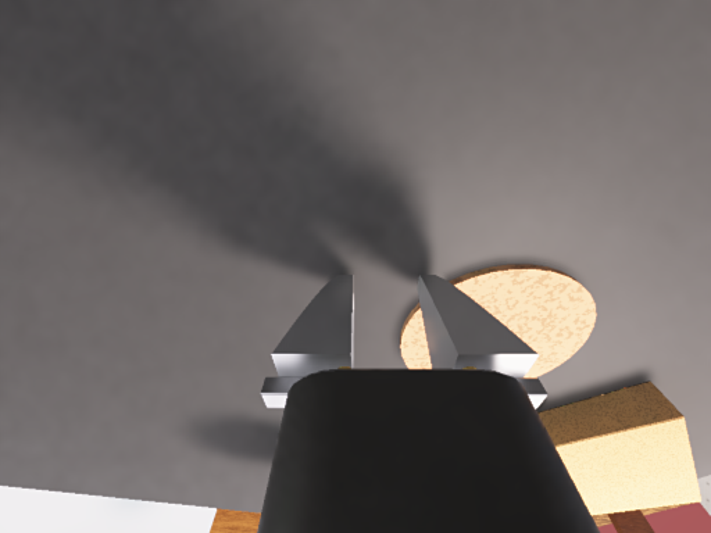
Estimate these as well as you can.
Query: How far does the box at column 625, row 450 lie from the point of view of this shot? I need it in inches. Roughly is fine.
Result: 7 in.
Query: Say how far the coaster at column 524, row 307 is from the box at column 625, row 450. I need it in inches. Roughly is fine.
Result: 6 in.
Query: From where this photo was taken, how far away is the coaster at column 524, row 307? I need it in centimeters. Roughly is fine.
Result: 13 cm.
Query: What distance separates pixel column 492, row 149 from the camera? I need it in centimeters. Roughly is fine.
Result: 9 cm.
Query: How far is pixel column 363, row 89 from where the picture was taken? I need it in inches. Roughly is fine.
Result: 3 in.
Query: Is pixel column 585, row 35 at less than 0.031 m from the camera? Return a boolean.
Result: False
